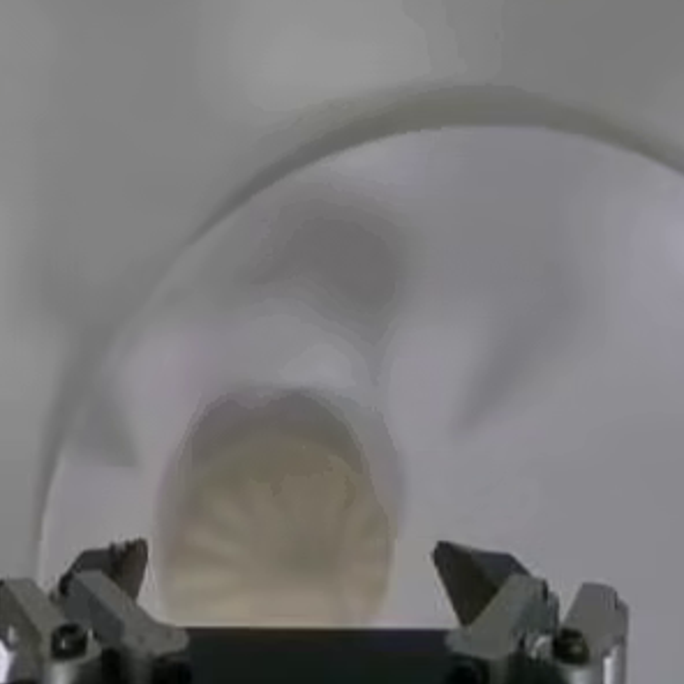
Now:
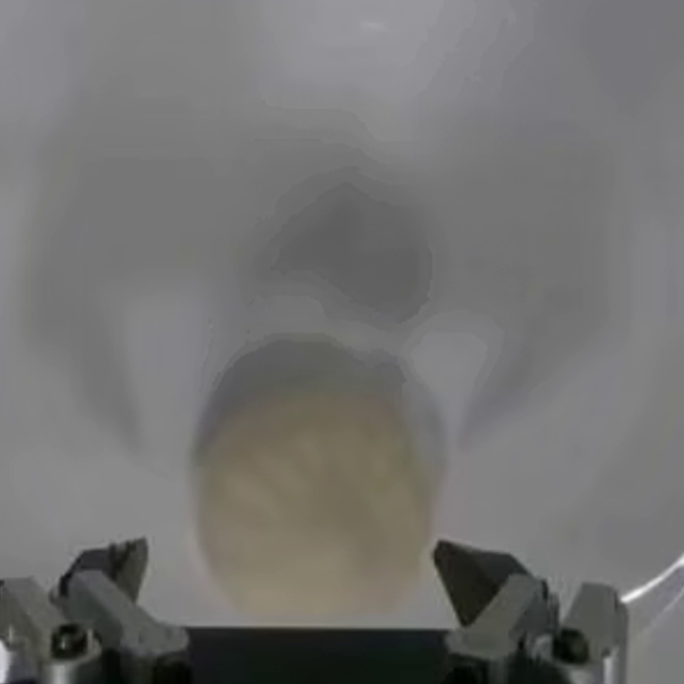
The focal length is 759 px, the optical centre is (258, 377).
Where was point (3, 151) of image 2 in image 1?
[148, 469]
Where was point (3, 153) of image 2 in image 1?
[148, 471]
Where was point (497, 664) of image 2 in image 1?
on the gripper
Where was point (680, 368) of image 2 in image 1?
out of view
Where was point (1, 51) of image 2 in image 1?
[147, 383]
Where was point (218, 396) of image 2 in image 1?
hidden
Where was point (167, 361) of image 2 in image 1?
hidden
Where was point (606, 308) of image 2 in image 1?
out of view
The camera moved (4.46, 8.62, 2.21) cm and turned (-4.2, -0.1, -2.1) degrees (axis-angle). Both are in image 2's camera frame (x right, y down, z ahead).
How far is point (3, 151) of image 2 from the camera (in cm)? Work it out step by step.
Match in image 1: (148, 469)
Lens distortion: small
Without the rotation = (148, 469) rotated by (4.2, 0.1, 2.1) degrees = (148, 409)
Shift in y = 409 - 151 = 258 px
Pixels from centre = 409 - 377 = 32 px
Depth = (focal length * move down - pixels from centre * move ahead) / shift = (759 * 8.62 - 32 * 2.21) / 258 = (6542.58 - 70.72) / 258 = 6471.86 / 258 = 25.1 cm
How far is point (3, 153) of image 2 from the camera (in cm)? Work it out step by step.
Match in image 1: (148, 471)
Lens distortion: small
Without the rotation = (148, 471) rotated by (4.2, 0.1, 2.1) degrees = (148, 411)
Shift in y = 411 - 153 = 258 px
Pixels from centre = 411 - 377 = 34 px
Depth = (focal length * move down - pixels from centre * move ahead) / shift = (759 * 8.62 - 34 * 2.21) / 258 = (6542.58 - 75.14) / 258 = 6467.44 / 258 = 25.1 cm
